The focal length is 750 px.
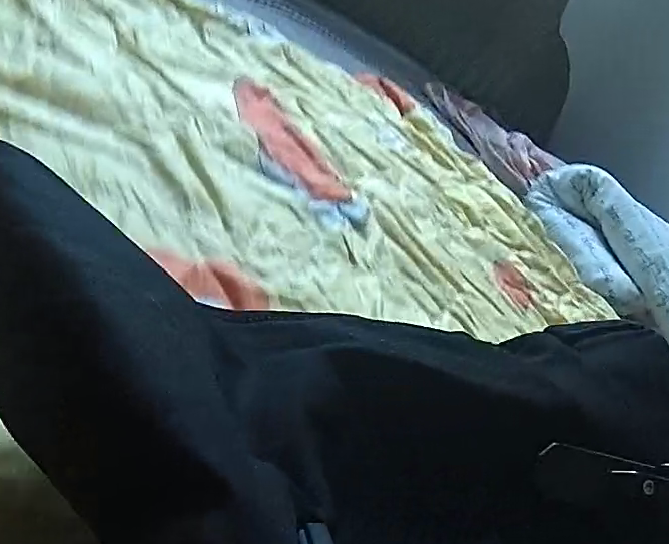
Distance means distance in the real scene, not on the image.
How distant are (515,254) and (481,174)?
0.20 meters

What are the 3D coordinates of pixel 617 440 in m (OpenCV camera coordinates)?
(0.089, 0.050, 0.218)

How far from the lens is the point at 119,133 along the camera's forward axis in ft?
1.31

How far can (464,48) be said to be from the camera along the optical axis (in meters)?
1.95

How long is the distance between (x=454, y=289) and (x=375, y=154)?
0.20 metres

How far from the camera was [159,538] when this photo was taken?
10.0 centimetres

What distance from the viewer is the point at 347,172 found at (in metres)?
0.62

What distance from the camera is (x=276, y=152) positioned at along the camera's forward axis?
0.54 metres

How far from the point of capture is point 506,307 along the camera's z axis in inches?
24.71

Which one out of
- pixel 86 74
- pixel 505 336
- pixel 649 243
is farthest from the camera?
pixel 649 243

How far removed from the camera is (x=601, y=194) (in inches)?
46.24

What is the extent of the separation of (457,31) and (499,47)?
0.586 feet

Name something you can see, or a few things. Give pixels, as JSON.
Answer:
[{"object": "black pants", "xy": [159, 394]}]

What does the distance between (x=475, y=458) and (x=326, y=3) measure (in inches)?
63.54

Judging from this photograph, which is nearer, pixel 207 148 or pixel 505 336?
pixel 207 148

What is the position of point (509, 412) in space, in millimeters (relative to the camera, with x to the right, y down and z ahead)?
(51, 40, 211)

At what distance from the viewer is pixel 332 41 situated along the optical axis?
1333mm

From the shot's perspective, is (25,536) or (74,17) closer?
(25,536)
